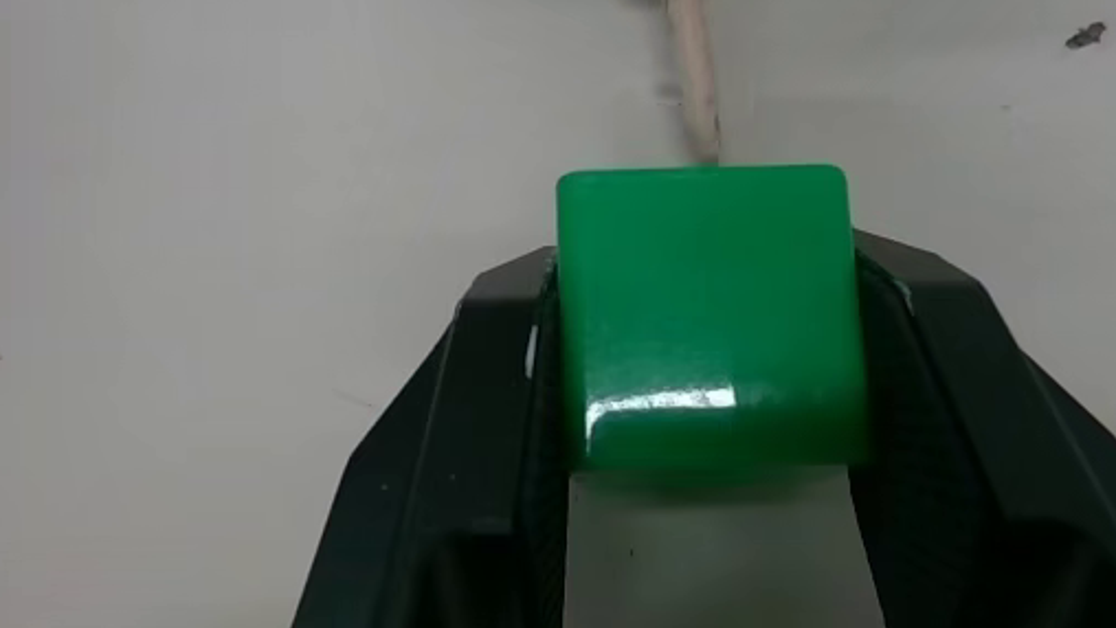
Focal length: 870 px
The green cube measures 1.1 in across.
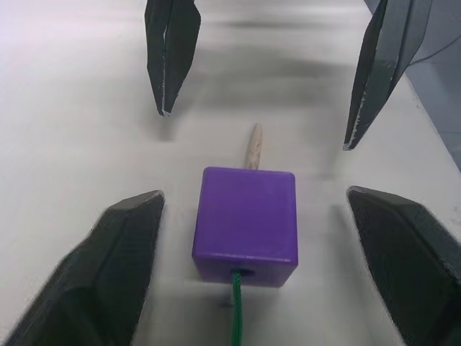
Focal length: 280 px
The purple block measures 1.1 in across.
